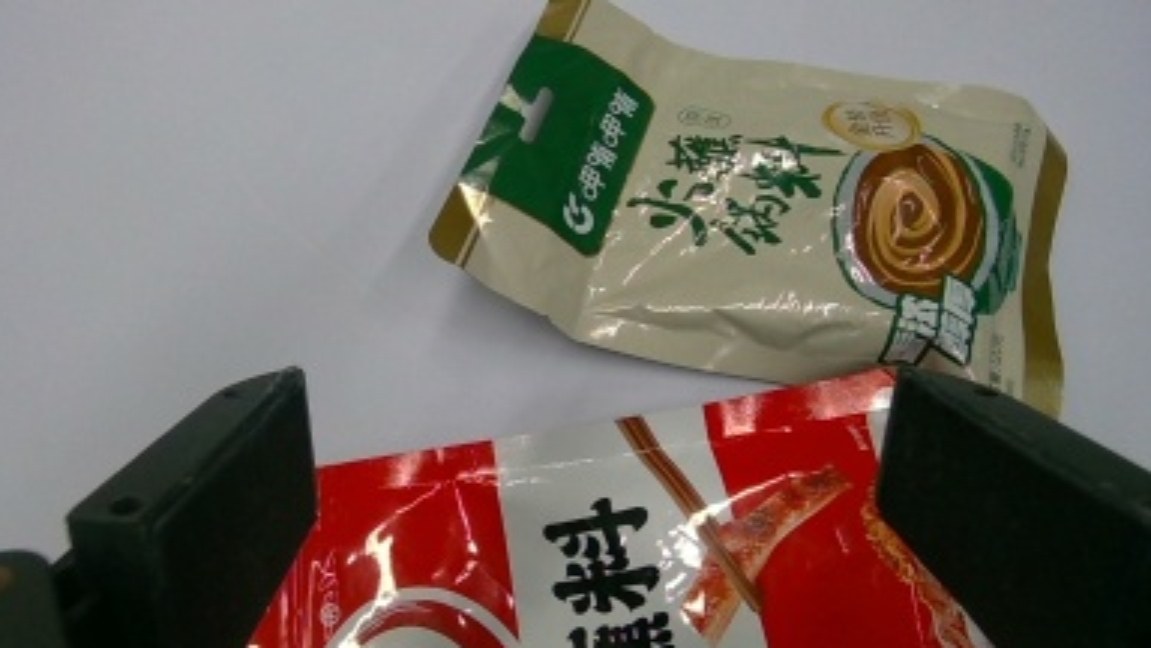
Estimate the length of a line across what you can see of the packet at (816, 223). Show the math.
Actual size ≈ 17.4 cm
Edge pixels: (475, 145), (1048, 276)
Apparent size = sqrt((1048 - 475)^2 + (276 - 145)^2) = 588 px
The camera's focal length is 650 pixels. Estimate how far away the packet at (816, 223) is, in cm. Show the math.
Distance = focal length * actual size / apparent size = 650 * 17.4 / 588 = 19.2 cm
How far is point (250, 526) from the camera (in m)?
0.077
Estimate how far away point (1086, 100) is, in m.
0.217
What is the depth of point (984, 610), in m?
0.077
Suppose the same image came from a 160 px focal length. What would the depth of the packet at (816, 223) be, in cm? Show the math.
Distance = focal length * actual size / apparent size = 160 * 17.4 / 588 = 4.7 cm
